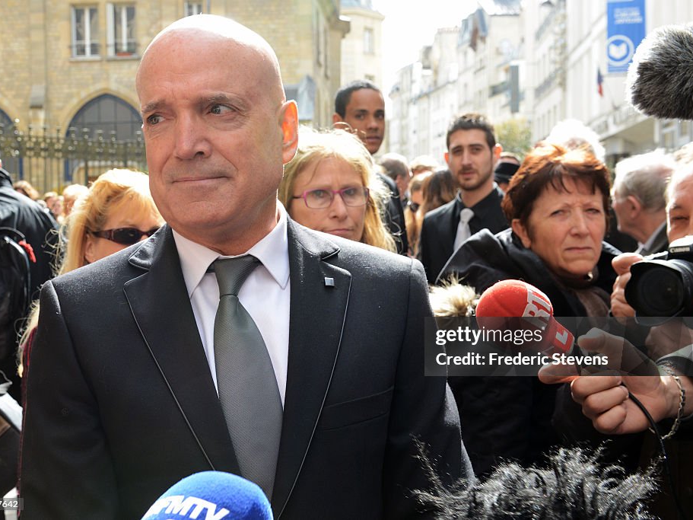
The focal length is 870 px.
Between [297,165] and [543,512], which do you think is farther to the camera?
[297,165]

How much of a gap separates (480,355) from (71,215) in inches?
79.9

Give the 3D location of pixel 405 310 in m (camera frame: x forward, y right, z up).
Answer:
(2.11, 0.14, -0.12)

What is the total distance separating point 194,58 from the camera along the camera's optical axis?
189 centimetres

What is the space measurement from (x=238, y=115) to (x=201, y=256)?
13.4 inches

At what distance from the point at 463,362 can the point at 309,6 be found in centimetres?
2994

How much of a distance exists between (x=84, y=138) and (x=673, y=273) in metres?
18.0

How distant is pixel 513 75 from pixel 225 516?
2810 inches

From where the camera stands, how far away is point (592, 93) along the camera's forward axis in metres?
38.8

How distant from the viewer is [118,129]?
103ft

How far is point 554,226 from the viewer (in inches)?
131

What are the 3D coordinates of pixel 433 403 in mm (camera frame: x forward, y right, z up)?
(2054, 204, -336)

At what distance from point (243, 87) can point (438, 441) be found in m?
0.92

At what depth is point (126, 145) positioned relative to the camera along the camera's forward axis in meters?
19.0

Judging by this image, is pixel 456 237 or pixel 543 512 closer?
pixel 543 512

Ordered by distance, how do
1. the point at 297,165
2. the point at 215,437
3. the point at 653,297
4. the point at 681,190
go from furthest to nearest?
1. the point at 297,165
2. the point at 681,190
3. the point at 653,297
4. the point at 215,437

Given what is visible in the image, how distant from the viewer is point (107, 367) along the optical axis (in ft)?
6.17

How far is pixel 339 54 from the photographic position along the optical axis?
4722 cm

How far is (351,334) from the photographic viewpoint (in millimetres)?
2031

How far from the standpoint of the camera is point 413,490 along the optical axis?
1833 millimetres

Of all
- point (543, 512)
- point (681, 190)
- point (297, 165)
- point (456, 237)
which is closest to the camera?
point (543, 512)

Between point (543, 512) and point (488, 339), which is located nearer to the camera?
point (543, 512)

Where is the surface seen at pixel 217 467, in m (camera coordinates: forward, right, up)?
(1.83, -0.27, -0.44)
